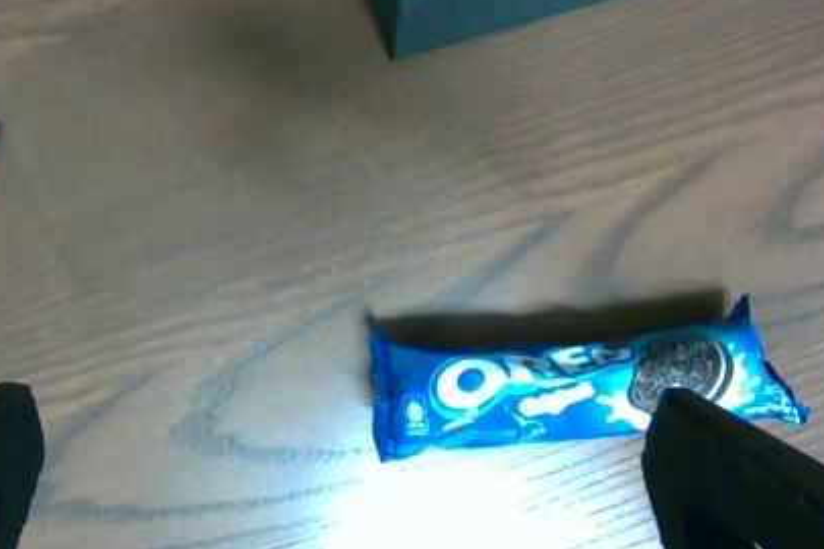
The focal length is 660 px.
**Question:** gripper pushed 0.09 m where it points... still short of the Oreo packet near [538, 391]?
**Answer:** Yes.

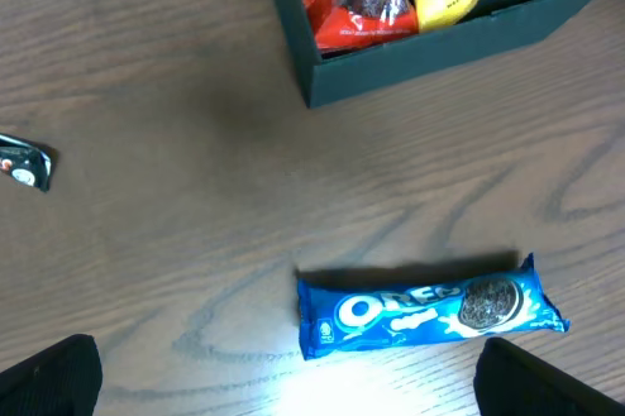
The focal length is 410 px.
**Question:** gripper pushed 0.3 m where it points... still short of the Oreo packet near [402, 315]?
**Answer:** No.

